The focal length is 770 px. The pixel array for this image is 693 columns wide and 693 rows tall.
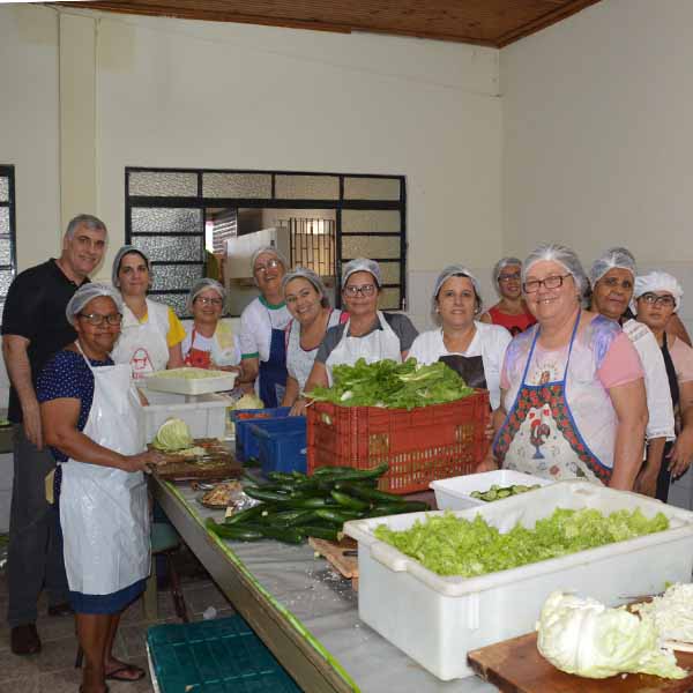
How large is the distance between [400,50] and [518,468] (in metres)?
5.62

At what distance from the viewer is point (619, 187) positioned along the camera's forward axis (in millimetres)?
6520

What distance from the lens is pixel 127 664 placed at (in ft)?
12.6

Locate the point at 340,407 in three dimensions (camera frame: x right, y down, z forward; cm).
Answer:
(-2, 22, 279)

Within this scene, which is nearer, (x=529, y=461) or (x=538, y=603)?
(x=538, y=603)

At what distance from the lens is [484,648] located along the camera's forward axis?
1.51 m

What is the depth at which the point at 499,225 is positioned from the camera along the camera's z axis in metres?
8.13

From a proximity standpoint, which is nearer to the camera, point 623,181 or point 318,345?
point 318,345

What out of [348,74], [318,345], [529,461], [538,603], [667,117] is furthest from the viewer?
[348,74]

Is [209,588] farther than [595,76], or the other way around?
[595,76]

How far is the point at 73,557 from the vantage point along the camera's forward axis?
3.29m

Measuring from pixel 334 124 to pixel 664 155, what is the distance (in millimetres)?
2978

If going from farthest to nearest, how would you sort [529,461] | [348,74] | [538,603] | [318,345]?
[348,74]
[318,345]
[529,461]
[538,603]

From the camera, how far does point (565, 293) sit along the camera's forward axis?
9.59ft

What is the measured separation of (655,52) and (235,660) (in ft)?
18.4

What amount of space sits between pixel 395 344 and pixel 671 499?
9.62ft

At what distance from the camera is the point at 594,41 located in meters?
6.67

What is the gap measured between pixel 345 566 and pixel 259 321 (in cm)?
354

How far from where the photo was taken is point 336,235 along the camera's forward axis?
7504 mm

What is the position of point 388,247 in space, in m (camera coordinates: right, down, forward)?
(0.42, -0.99, 7.68)

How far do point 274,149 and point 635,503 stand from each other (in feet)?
19.0

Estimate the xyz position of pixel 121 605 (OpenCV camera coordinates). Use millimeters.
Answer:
(-989, 1142, 3383)

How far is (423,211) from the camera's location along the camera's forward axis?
7.75 m
